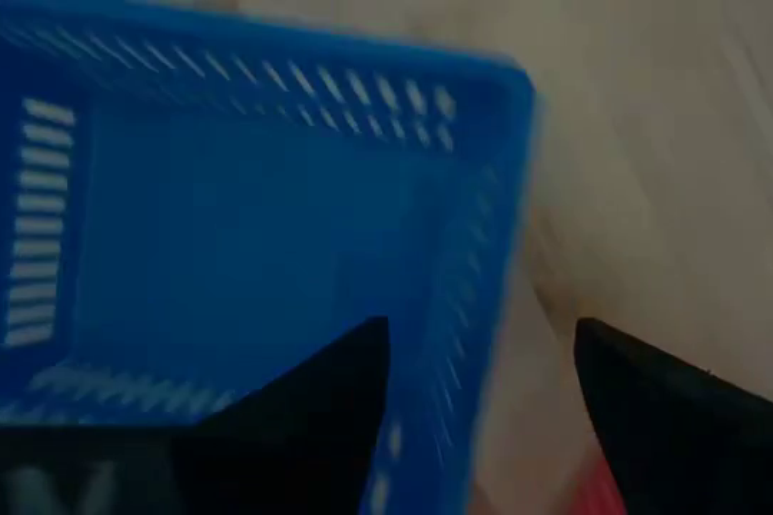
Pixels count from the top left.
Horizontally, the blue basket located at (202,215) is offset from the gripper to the left.
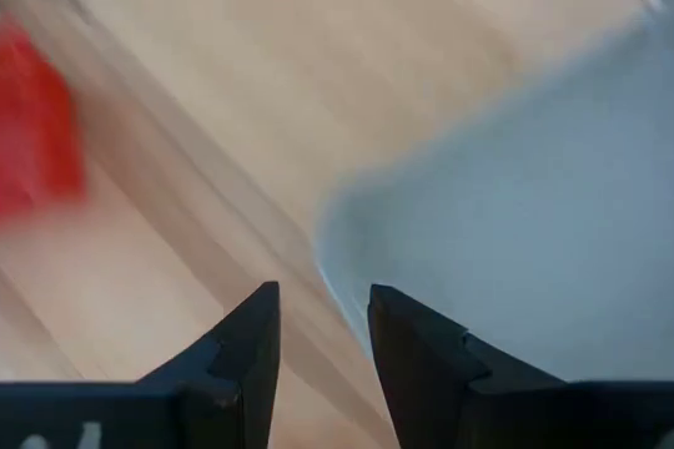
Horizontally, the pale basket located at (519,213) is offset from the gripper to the right.
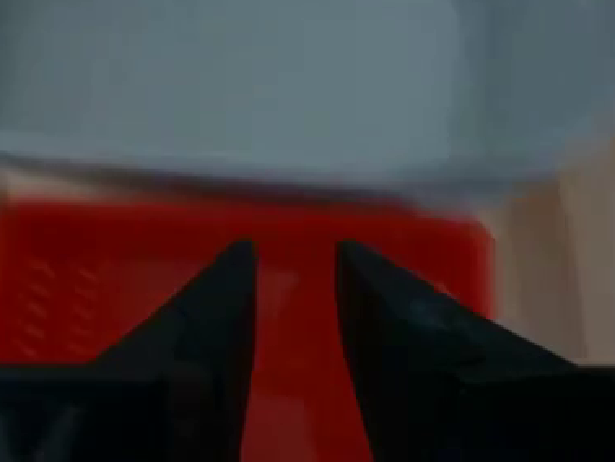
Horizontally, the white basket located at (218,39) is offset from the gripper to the left.
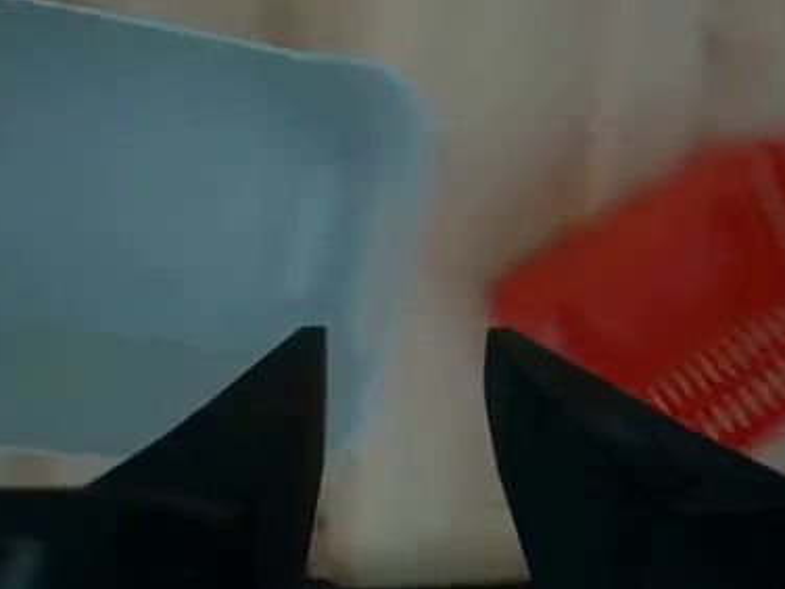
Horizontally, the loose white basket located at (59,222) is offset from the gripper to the left.
